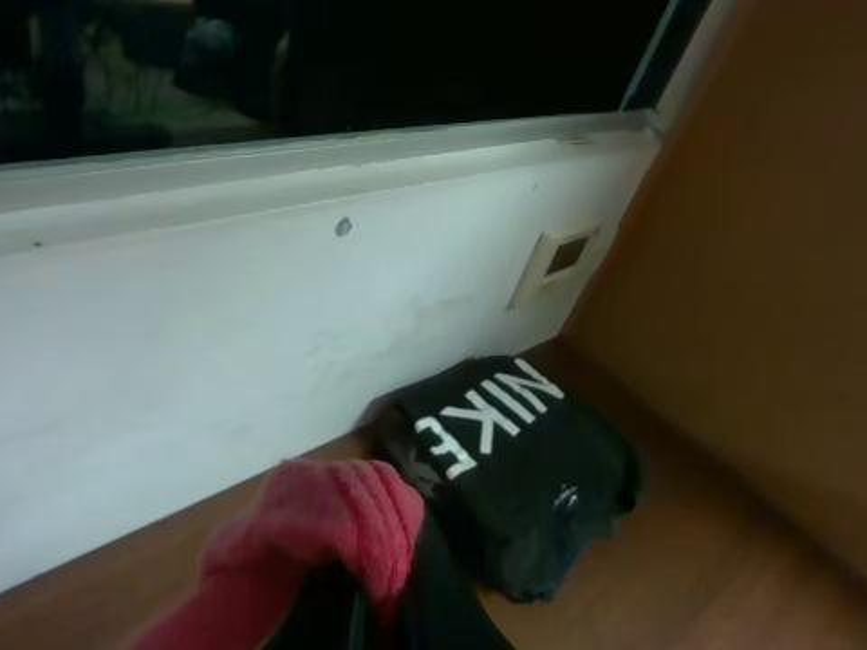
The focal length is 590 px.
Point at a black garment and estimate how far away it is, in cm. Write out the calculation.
Position in the image: (521, 463)
Edge pixels: (419, 384), (585, 542)
Size in pixels = √((585 − 419)² + (542 − 384)²) = 229 px
True size ≈ 26.9 cm
Depth = focal length × true size ÷ size in pixels = 590 × 26.9 ÷ 229 = 69.3 cm
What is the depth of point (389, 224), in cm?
54.9
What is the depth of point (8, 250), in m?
0.342
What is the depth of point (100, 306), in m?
0.405
